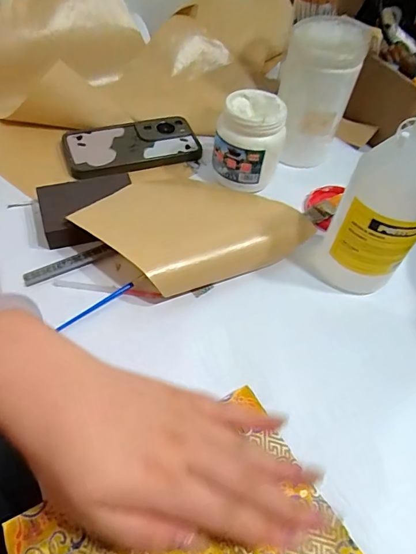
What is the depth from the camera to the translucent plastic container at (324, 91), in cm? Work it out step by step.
Edge pixels: (338, 16), (291, 166)
Real size parallel to the image plane ≈ 19.1 cm
Apparent size = √((338 - 291)² + (166 - 16)²) = 157 px
Focal length ≈ 410 px
Depth = focal length × real size / apparent size = 410 × 19.1 / 157 = 49.9 cm
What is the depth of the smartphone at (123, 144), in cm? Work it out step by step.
Edge pixels: (64, 157), (196, 137)
Real size parallel to the image plane ≈ 16.7 cm
Apparent size = √((196 - 64)² + (157 - 137)²) = 134 px
Depth = focal length × real size / apparent size = 410 × 16.7 / 134 = 51.1 cm
